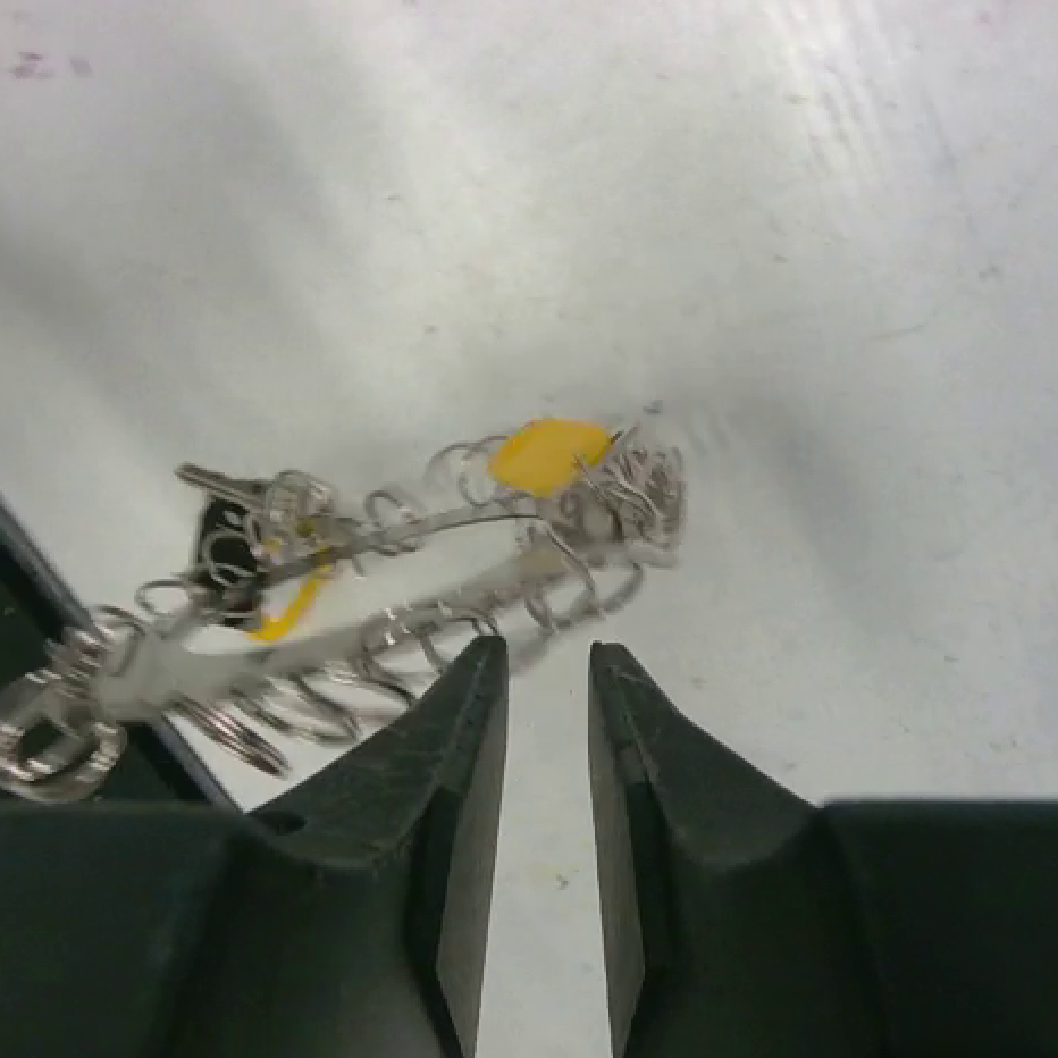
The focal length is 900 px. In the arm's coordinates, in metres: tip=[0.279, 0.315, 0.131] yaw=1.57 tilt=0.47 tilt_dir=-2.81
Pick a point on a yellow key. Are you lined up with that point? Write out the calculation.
Yellow key: pixel (541, 459)
Spot straight below the gripper: (625, 431)
Error right in the image: about -0.025 m
Error up in the image: about -0.009 m
Image right, in the arm's axes = (cos(yaw), sin(yaw)) = (cos(1.57), sin(1.57)) = (0.001, 1.000)
Image up, in the arm's axes = (-sin(yaw), cos(yaw)) = (-1.000, 0.001)
Move = error right * image right + error up * image up = -0.025 * (0.001, 1.000) + (-0.009) * (-1.000, 0.001) = (0.009, -0.025) m
New position = tip + move = (0.279, 0.315) + (0.009, -0.025) = (0.288, 0.290) m
Length of the move = sqrt(0.009^2 + (-0.025)^2) = 0.027 m
Lined up (within 0.02 m)? 0.027 >= 0.02, so no
